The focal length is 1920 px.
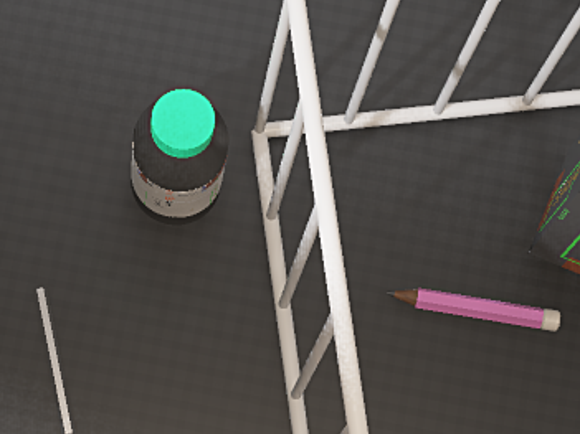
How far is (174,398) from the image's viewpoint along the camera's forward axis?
976 mm

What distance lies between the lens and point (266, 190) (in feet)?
3.286

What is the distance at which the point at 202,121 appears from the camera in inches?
35.87

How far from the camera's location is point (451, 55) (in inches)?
41.00

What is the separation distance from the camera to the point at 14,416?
3.169 feet

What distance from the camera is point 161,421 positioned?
0.972 metres

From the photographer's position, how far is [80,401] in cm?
97.1

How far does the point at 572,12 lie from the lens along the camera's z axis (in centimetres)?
105.4

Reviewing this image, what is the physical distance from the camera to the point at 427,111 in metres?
1.021

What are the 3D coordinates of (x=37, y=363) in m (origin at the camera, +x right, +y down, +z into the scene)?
(-0.129, 0.075, 0.975)

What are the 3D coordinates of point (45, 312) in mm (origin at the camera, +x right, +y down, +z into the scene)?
(-125, 49, 976)
